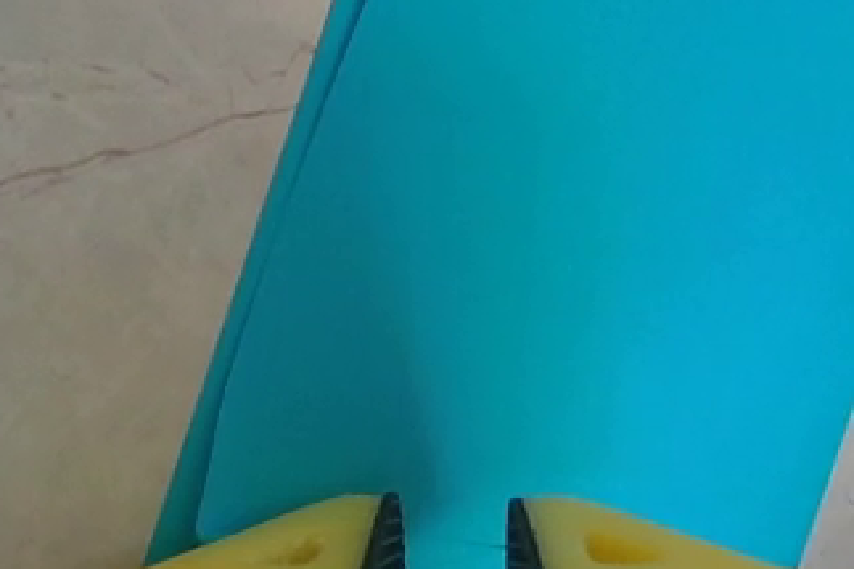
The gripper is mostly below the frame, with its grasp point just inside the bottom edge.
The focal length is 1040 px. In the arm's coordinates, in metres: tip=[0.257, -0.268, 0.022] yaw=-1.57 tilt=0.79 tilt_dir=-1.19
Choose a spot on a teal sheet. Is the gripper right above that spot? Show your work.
Teal sheet: at (590, 218)
Where the gripper would land: (420, 531)
Offset right in the picture ~ 0.022 m
Offset up in the picture ~ 0.027 m
Picture right, in the arm's axes = (cos(yaw), sin(yaw)) = (cos(-1.57), sin(-1.57)) = (0.001, -1.000)
Picture up, in the arm's axes = (-sin(yaw), cos(yaw)) = (1.000, 0.001)
Move = offset right * picture right + offset up * picture up = 0.022 * (0.001, -1.000) + 0.027 * (1.000, 0.001) = (0.027, -0.022) m
Goal = tip + move = (0.257, -0.268) + (0.027, -0.022) = (0.284, -0.290) m
Length of the move = sqrt(0.027**2 + (-0.022)**2) = 0.035 m
Lined up (within 0.02 m)? 0.035 >= 0.02, so no
